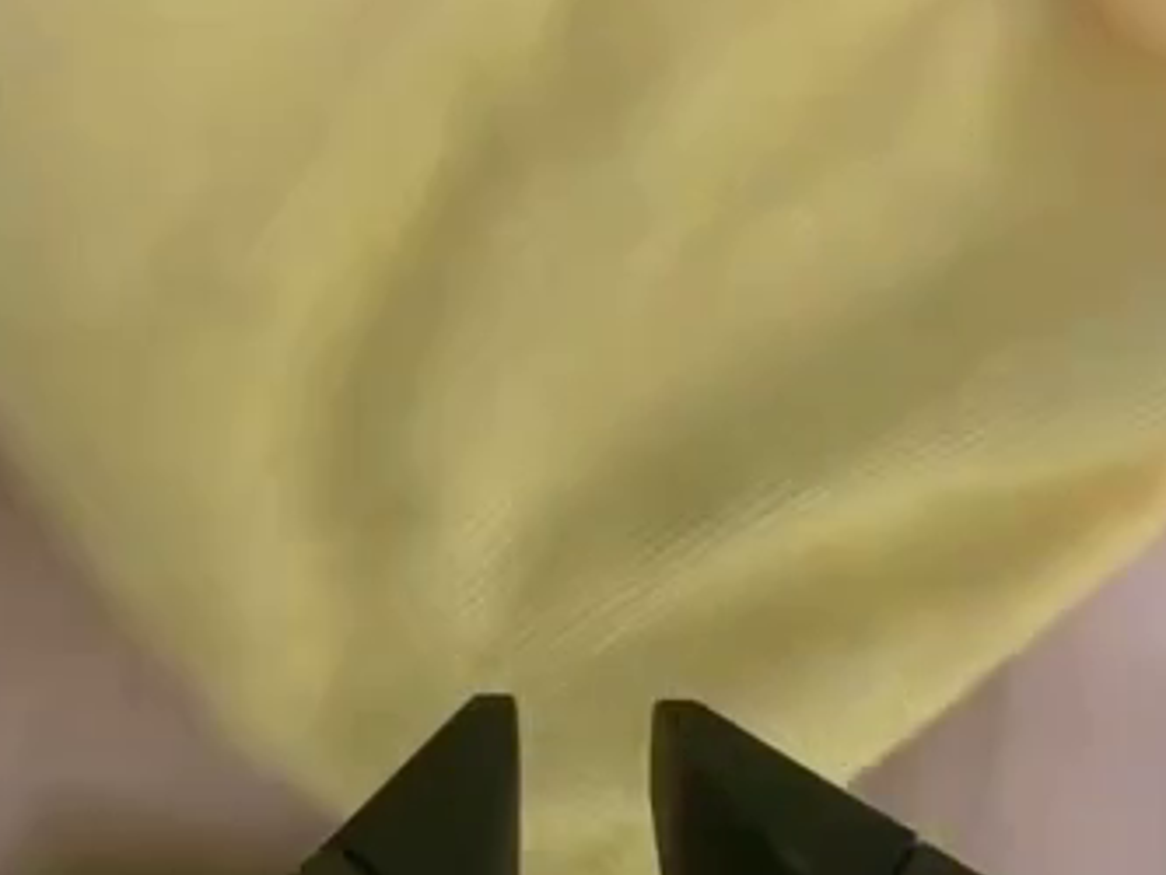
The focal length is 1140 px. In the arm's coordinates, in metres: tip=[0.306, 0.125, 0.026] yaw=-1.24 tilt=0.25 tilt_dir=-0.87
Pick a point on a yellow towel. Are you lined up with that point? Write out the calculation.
Yellow towel: pixel (547, 344)
Spot straight below the gripper: (521, 622)
Error right in the picture ≈ 0.003 m
Error up in the picture ≈ 0.035 m
Picture right, in the arm's axes = (cos(yaw), sin(yaw)) = (cos(-1.24), sin(-1.24)) = (0.325, -0.946)
Picture up, in the arm's axes = (-sin(yaw), cos(yaw)) = (0.946, 0.325)
Move = error right × picture right + error up × picture up = 0.003 × (0.325, -0.946) + 0.035 × (0.946, 0.325) = (0.034, 0.009) m
Target = tip + move = (0.306, 0.125) + (0.034, 0.009) = (0.340, 0.134) m
Distance to move = √(0.034² + 0.009²) = 0.035 m
Lined up (within 0.02 m)? 0.035 ≥ 0.02, so no
